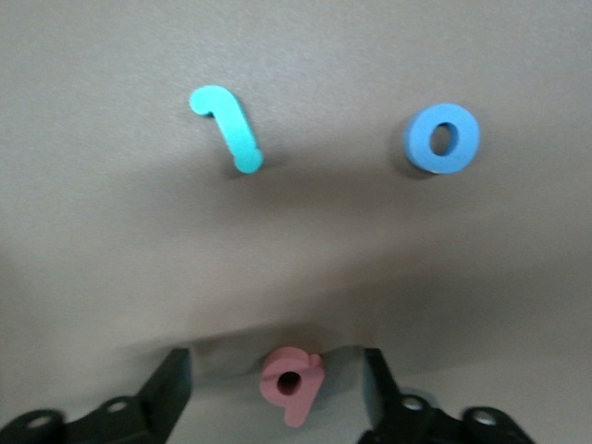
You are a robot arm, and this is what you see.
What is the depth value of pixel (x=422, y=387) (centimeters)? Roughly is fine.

16 centimeters

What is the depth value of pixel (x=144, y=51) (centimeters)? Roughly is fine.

12 centimeters

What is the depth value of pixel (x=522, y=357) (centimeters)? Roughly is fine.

16 centimeters

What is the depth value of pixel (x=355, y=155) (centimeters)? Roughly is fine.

13 centimeters

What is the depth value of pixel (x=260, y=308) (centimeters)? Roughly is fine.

15 centimeters

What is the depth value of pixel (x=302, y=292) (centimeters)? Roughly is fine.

15 centimeters

